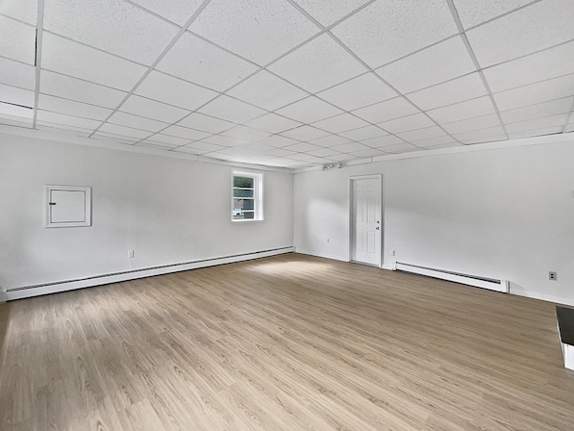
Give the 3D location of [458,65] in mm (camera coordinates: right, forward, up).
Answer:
(1396, 2062, 1212)

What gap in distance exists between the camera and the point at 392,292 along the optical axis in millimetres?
4098

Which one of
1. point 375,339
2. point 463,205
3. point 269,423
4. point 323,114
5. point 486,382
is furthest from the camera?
point 463,205

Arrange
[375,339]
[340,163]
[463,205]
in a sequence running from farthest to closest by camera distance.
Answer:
[340,163] > [463,205] > [375,339]

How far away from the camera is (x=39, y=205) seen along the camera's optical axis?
4.06 m

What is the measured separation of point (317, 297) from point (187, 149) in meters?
3.81

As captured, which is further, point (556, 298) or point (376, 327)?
point (556, 298)

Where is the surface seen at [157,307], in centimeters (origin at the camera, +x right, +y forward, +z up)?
(-180, 357, -129)

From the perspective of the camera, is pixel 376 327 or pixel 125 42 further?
pixel 376 327

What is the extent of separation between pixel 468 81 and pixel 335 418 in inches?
116

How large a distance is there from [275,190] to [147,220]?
3.44 m

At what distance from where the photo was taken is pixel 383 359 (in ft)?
7.49

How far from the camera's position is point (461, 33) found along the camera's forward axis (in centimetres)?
169

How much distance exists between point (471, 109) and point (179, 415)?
402cm

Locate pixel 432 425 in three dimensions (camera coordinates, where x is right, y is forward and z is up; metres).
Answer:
(0.92, 1.55, -1.32)

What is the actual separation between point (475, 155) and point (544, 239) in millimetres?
1682

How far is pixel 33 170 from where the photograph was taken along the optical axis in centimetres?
401

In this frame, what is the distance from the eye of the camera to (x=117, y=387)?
1.95 metres

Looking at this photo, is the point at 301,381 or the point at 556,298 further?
the point at 556,298

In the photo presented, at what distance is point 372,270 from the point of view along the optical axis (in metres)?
5.55

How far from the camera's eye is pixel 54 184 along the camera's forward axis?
4172 millimetres

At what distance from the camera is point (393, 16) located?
156cm

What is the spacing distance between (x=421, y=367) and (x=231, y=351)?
67.9 inches
